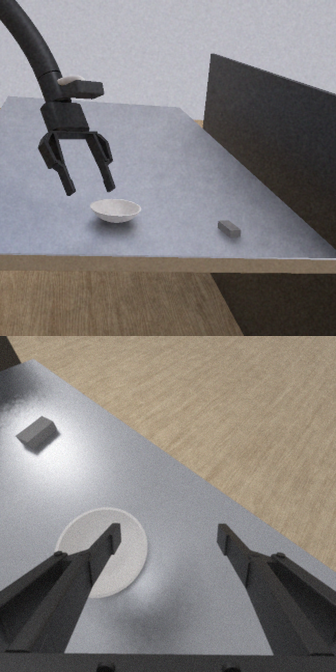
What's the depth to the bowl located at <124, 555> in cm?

21.5 centimetres.

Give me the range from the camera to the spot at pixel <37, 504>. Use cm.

23.6 centimetres.

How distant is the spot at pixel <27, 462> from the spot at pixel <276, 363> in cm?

219.7 centimetres.

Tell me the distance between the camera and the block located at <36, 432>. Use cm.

26.9 centimetres.

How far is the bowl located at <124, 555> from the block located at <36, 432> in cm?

22.7 centimetres.

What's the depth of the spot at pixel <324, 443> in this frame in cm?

124.9 centimetres.

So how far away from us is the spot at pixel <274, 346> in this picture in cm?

179.4 centimetres.

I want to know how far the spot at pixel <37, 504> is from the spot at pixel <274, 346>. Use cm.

251.2 centimetres.

